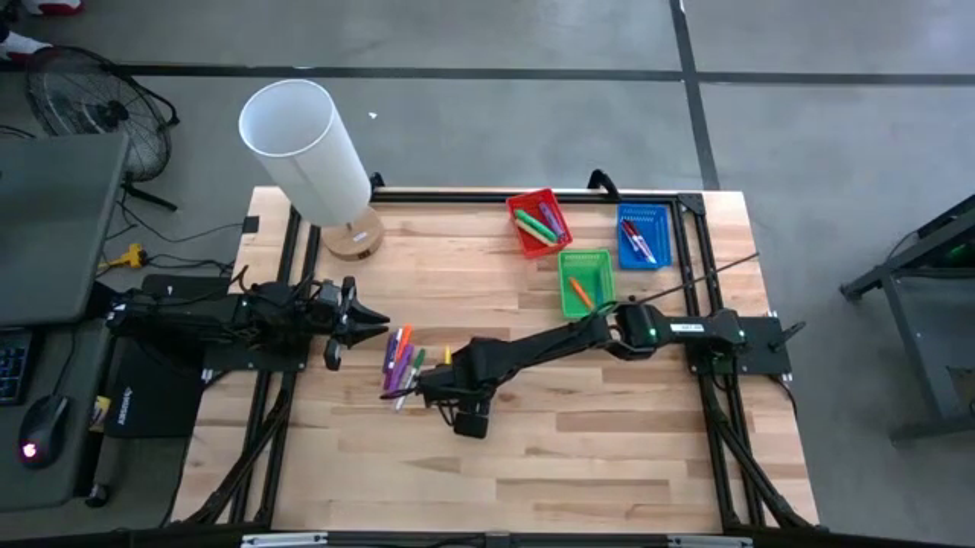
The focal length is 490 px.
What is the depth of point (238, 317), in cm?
84.5
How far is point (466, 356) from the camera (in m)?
0.774
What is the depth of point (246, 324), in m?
0.842
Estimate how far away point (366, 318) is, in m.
0.905
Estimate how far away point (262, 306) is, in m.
0.781
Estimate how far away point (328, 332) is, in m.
0.866
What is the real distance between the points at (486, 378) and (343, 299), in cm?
32.6
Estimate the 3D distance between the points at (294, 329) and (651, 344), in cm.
60.6
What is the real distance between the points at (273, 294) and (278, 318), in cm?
4.3
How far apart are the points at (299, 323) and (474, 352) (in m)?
0.327
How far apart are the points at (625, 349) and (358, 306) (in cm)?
47.6
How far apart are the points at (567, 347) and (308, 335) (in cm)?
47.0
